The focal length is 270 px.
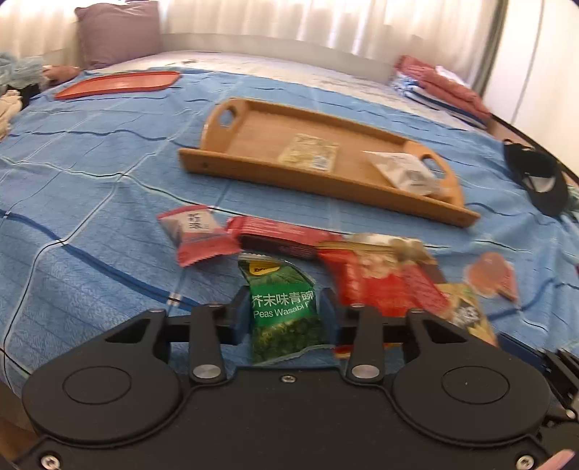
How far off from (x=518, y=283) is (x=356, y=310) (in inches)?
11.63

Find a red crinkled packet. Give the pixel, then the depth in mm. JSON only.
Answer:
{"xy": [380, 274], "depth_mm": 167}

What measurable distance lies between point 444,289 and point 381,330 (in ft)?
0.46

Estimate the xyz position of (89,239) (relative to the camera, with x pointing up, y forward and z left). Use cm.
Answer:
(-0.9, 17.0, 15.7)

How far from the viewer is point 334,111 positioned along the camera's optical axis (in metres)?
0.61

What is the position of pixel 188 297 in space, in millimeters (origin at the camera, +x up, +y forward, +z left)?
(-44, 160, 64)

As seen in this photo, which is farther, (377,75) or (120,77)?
(377,75)

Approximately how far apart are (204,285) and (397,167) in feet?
0.91

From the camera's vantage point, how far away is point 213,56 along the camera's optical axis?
1.22 meters

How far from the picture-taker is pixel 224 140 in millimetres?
323

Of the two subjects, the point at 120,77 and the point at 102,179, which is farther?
the point at 120,77

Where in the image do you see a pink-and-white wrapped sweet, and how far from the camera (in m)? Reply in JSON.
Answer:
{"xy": [197, 233], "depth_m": 0.178}

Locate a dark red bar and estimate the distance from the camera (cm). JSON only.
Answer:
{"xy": [285, 238], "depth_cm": 20.1}

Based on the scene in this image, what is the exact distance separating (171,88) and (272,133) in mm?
366

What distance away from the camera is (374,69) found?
146.2 cm

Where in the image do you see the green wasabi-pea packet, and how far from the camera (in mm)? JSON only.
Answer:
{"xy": [284, 307], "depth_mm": 143}

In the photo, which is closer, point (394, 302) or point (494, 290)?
point (394, 302)

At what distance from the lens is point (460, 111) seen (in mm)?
1192

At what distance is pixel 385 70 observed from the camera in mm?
1463

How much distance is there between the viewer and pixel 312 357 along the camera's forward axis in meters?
0.14

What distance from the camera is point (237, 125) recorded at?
379 millimetres

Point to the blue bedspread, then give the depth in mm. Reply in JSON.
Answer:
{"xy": [90, 173], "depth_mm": 241}
